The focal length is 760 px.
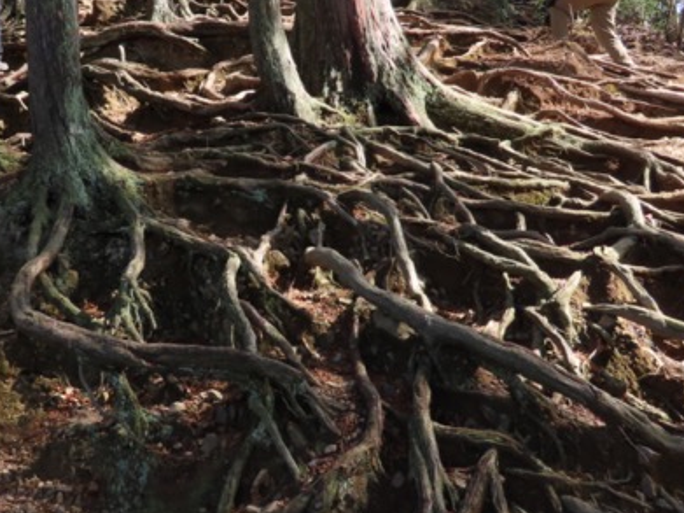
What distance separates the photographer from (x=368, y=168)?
491 cm

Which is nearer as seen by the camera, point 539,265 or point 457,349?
point 457,349

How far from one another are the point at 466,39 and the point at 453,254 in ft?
16.2

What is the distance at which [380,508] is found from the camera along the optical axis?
315 cm

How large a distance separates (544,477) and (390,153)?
251 centimetres

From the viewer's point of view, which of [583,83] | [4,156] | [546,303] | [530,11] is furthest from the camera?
[530,11]

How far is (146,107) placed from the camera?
6.83 m

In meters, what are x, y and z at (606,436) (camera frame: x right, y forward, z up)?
(1.07, 3.37, -0.73)

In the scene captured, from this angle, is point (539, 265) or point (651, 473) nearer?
point (651, 473)

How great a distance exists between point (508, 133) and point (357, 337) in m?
2.49

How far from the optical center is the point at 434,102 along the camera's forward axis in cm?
577

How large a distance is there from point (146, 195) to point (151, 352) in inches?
50.6

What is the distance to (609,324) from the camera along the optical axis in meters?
3.97

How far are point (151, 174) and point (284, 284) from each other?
107 cm

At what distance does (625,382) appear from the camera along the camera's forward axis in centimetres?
378

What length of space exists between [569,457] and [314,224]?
1.86 metres

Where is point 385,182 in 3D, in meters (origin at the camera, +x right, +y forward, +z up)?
(0.26, 4.69, 0.46)

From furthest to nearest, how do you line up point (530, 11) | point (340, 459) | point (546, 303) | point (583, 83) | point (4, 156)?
point (530, 11)
point (583, 83)
point (4, 156)
point (546, 303)
point (340, 459)

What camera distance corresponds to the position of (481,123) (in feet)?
18.7

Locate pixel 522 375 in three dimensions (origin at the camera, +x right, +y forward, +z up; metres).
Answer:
(0.75, 3.41, -0.49)

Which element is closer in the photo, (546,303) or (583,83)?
(546,303)

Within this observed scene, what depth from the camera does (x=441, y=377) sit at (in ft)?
11.8

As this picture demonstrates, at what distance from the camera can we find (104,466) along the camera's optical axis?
329 cm
